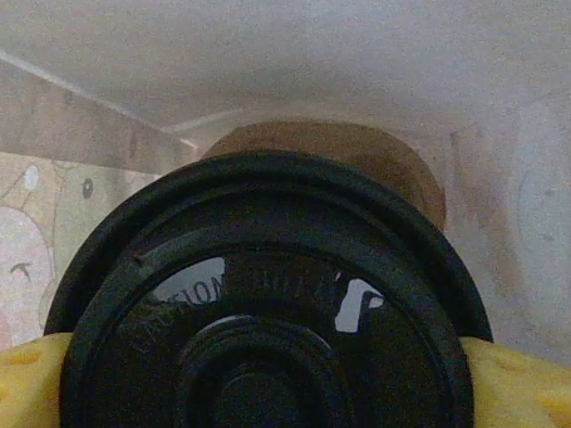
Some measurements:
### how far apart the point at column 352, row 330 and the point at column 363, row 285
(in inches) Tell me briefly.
It comes to 0.3 inches.

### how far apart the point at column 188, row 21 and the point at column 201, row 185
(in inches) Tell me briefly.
It comes to 1.5 inches.

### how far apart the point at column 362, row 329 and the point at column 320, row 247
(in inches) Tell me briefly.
It comes to 0.6 inches.

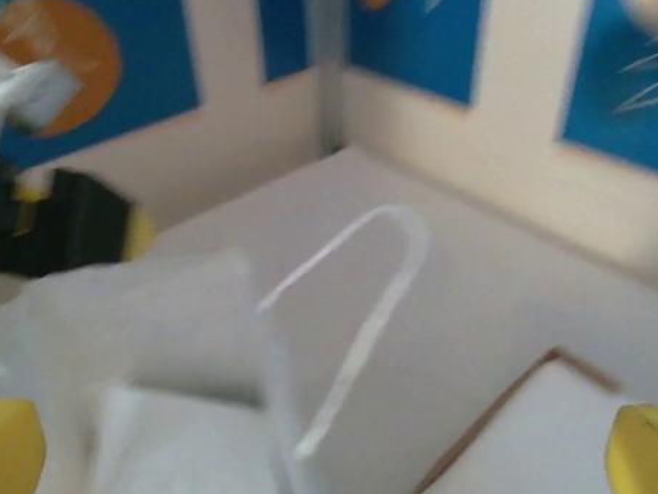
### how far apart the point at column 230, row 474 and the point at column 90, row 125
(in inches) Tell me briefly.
It comes to 20.9 inches.

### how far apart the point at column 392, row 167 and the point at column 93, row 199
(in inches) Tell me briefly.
It comes to 25.5 inches.

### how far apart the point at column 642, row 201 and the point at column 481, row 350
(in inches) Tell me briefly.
It comes to 10.2 inches.

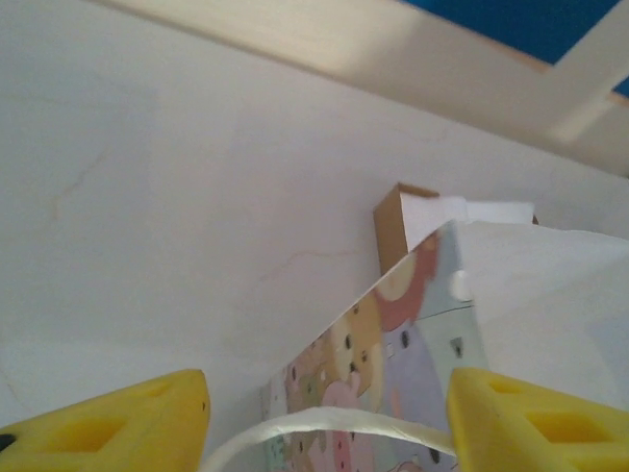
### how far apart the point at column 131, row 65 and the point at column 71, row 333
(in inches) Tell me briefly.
It comes to 12.1 inches.

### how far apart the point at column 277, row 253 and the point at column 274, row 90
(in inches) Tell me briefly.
It comes to 9.3 inches.

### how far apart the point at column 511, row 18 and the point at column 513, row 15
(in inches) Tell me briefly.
It comes to 0.2 inches.

